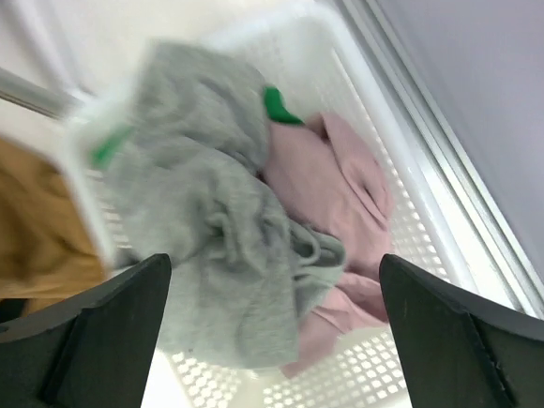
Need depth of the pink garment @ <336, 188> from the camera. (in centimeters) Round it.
32 centimeters.
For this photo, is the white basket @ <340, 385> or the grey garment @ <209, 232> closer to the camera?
The grey garment.
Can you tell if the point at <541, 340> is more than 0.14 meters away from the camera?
No.
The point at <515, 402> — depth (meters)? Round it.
0.06 meters.
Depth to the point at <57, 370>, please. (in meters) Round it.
0.07 meters.
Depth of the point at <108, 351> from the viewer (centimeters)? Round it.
10 centimeters.
